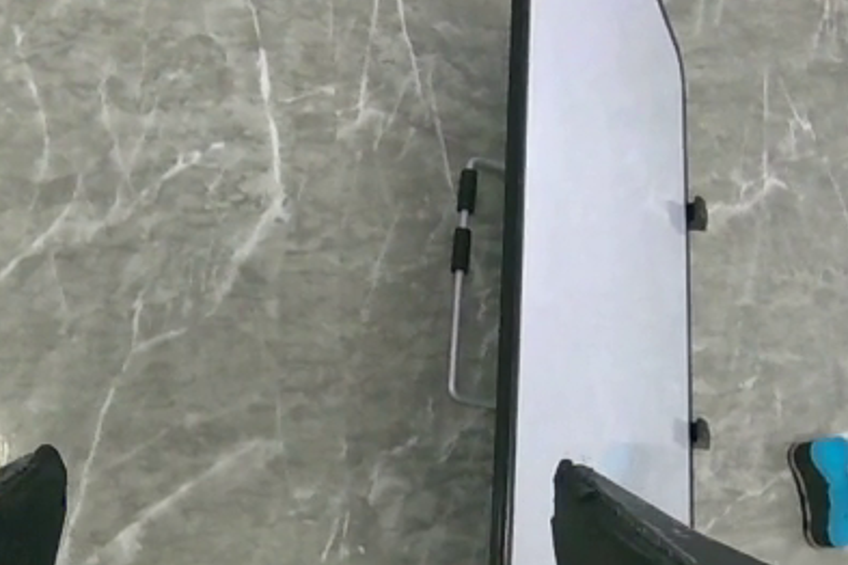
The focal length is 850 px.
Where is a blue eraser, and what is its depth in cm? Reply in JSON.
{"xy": [833, 522], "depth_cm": 55.0}
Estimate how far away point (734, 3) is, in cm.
64.1
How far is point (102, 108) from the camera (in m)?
0.439
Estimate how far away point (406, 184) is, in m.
0.499
